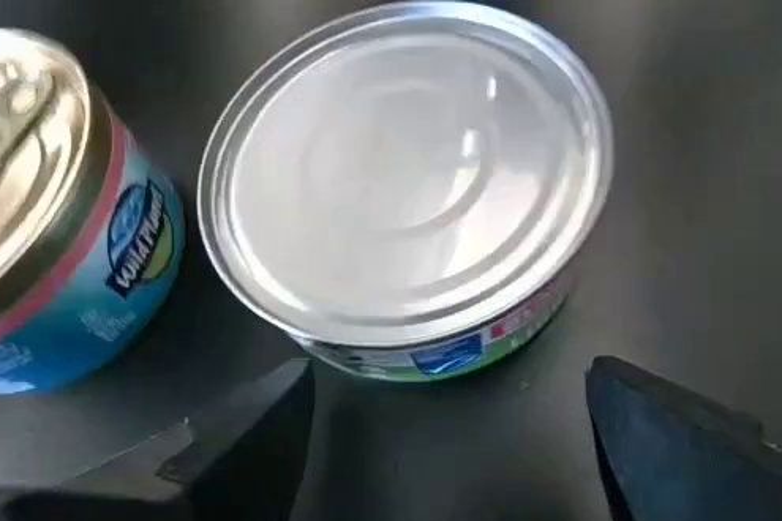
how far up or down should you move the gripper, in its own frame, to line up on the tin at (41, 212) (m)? Up by 0.035 meters.
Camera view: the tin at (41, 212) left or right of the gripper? Left.
